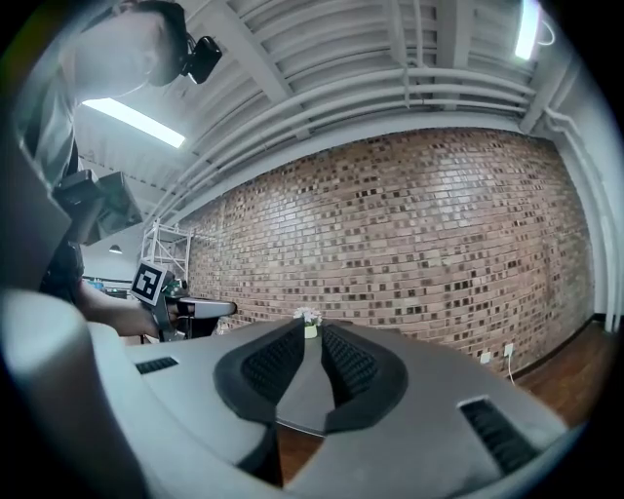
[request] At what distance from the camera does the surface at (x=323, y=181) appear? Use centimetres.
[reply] 126 cm.
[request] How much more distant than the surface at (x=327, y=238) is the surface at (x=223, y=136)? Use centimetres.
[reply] 32 cm.
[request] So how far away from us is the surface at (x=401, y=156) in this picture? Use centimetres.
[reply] 102 cm.
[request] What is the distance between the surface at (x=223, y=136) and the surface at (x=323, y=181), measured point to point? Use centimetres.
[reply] 152 cm.
